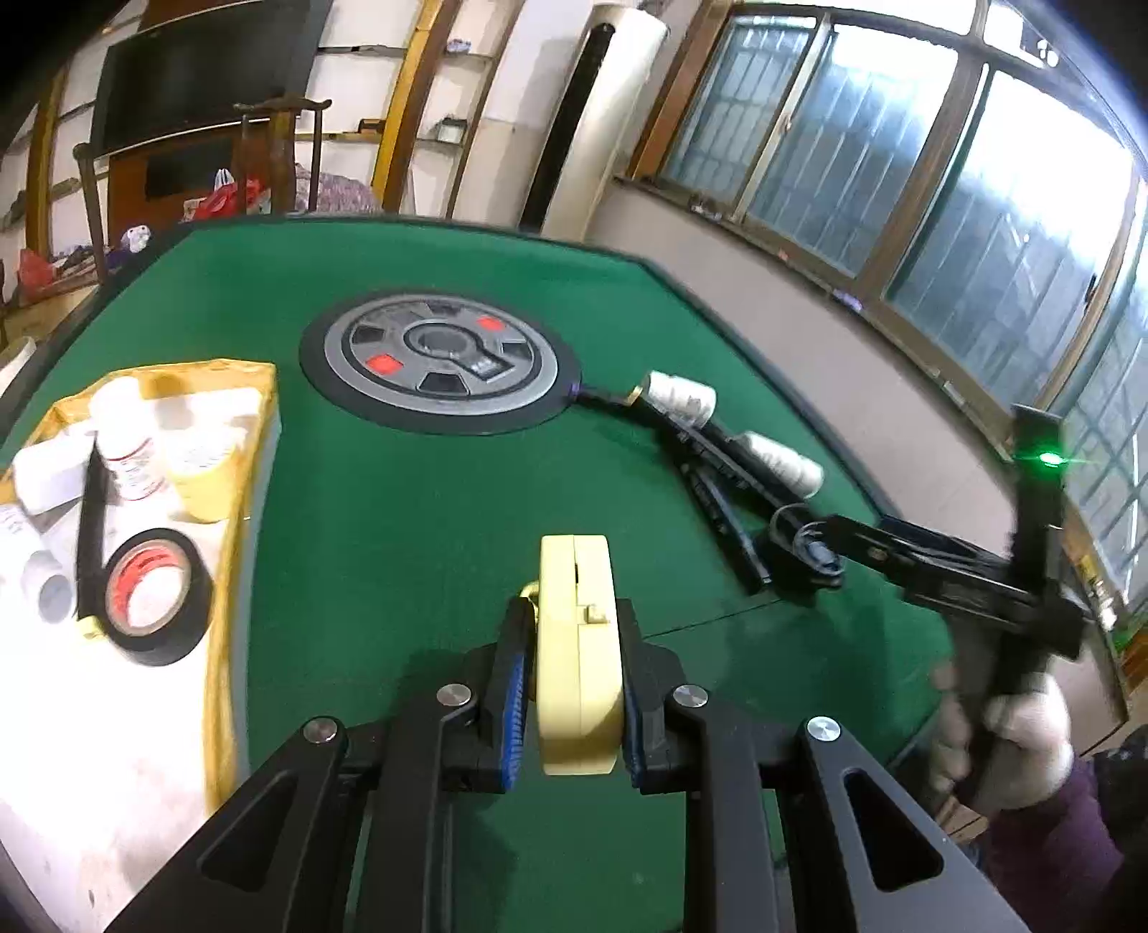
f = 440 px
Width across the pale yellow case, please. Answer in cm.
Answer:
1.8 cm
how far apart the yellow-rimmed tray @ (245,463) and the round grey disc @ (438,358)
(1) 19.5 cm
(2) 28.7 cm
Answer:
1
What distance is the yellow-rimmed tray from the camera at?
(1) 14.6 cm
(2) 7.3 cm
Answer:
1
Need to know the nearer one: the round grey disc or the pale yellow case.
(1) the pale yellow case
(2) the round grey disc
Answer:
1
